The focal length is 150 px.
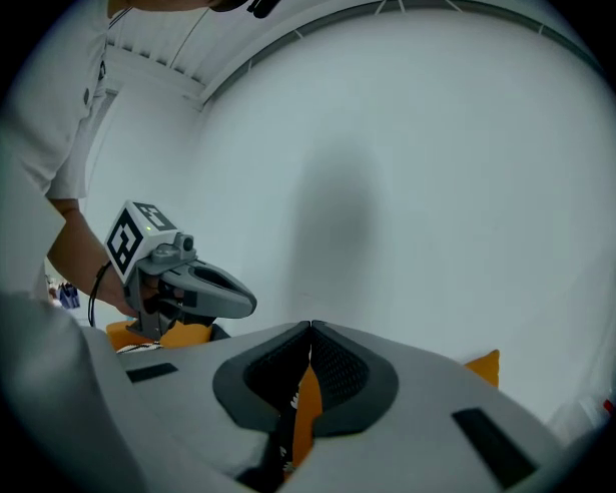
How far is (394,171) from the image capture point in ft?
1.130

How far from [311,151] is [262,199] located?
0.270 metres

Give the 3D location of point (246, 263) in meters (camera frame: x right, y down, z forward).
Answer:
(-0.268, 0.073, 0.640)

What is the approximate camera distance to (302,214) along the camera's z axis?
0.491 m

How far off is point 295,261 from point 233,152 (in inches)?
31.38

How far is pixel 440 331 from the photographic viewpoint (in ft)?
0.872

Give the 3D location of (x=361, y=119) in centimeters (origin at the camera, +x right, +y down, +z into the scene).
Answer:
(17.0, -41.5, 39.1)

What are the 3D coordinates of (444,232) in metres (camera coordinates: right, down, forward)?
(0.319, -0.032, 0.280)

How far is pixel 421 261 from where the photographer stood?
0.307m

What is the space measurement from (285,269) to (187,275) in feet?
1.237

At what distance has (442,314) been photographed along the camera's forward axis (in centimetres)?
26.9

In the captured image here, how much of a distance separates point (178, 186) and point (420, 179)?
2022mm

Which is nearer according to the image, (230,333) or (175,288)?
(175,288)

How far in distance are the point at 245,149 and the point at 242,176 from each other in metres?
0.175

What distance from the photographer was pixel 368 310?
368 mm

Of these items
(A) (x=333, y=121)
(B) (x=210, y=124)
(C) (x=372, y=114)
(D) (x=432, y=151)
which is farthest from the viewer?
(B) (x=210, y=124)

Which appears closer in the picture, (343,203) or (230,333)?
(343,203)

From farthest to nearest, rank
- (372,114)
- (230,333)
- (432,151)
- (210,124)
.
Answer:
(210,124), (230,333), (372,114), (432,151)

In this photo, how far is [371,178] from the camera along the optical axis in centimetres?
37.7

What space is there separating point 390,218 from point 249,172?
2.144 ft

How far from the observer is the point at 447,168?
10.64 inches

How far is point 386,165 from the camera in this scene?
0.355 metres

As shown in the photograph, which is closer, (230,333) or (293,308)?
(293,308)
